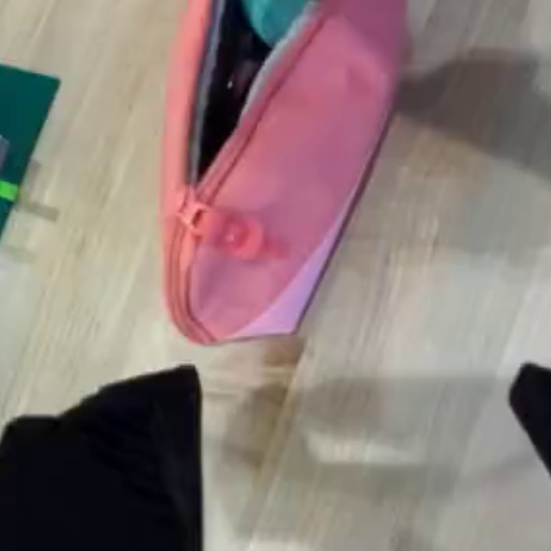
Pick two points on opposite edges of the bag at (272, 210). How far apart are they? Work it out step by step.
Real size ≈ 14.3 cm
Edges: (261, 335), (290, 27)
Apparent size = sqrt((290 - 261)^2 + (335 - 27)^2) = 309 px
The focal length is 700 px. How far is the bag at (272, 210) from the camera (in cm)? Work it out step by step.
Depth = focal length * real size / apparent size = 700 * 14.3 / 309 = 32.4 cm
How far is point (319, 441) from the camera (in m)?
0.361
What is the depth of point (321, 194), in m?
0.330
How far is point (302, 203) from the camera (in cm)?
32.6
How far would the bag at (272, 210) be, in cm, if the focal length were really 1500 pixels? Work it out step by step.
Depth = focal length * real size / apparent size = 1500 * 14.3 / 309 = 69.4 cm
